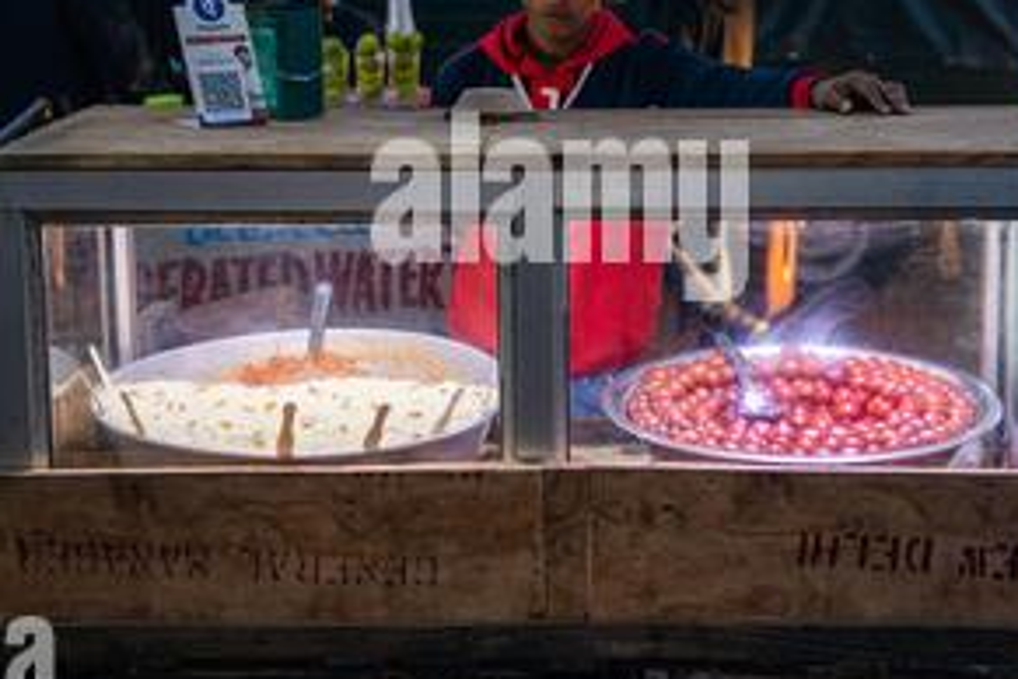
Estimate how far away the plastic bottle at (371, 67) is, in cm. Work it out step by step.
Endpoints: (367, 33), (371, 103)
Actual span ≈ 19.8 cm
Apparent span = √((371 - 367)² + (103 - 33)²) = 70 px
Focal length ≈ 1950 px
Depth = focal length · actual span / apparent span = 1950 · 19.8 / 70 = 551.6 cm
